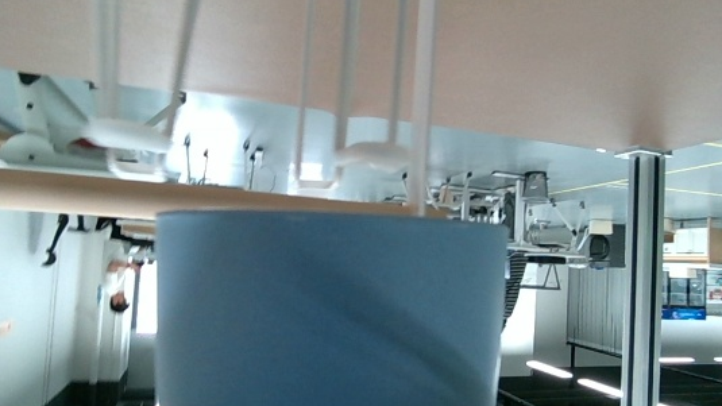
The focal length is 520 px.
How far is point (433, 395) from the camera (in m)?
0.09
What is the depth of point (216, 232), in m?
0.09
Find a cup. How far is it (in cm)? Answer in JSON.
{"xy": [325, 372], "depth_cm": 8.8}
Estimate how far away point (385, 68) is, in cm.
48.2
